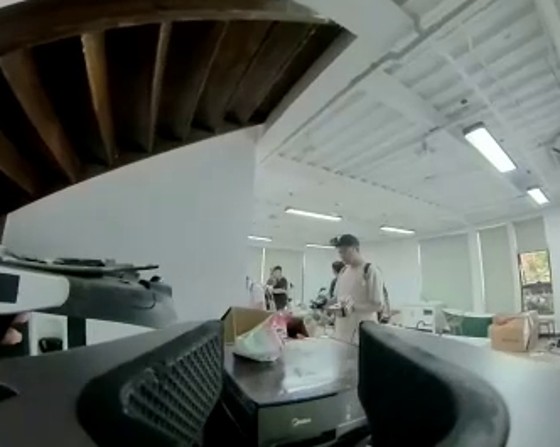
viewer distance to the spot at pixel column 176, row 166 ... 2.0 m
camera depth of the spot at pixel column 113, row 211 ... 1.7 m
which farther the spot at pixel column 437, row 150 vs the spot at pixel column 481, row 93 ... The spot at pixel column 437, row 150
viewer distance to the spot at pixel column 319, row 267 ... 5.4 m
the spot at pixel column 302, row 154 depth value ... 3.1 m
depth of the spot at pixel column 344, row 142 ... 2.8 m
